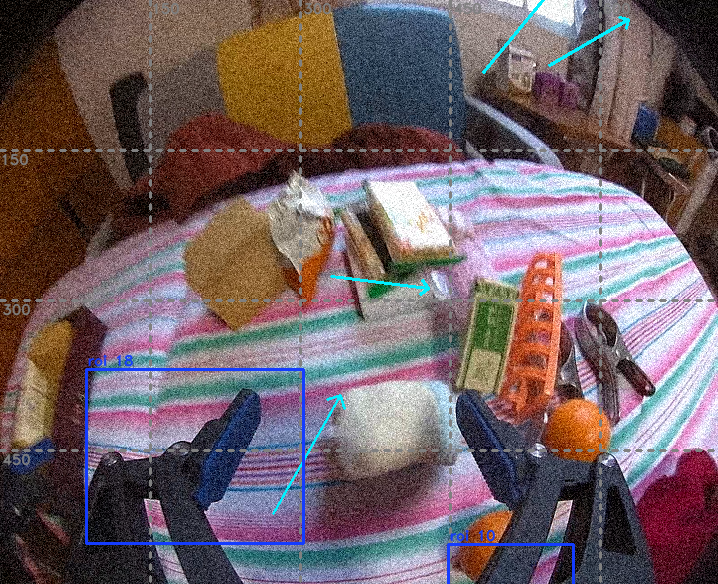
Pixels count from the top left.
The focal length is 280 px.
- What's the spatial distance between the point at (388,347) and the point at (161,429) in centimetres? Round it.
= 21
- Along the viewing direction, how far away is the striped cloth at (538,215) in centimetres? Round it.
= 28
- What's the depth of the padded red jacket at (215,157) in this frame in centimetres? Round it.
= 35
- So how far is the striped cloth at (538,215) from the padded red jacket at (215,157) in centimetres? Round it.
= 47
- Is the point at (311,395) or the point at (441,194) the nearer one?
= point at (311,395)
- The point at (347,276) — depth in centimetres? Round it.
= 25
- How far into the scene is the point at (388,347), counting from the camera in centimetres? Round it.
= 21
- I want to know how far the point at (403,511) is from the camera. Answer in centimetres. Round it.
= 14
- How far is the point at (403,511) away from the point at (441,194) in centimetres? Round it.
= 33
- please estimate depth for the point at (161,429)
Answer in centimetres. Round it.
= 18
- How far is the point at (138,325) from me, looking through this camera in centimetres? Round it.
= 25
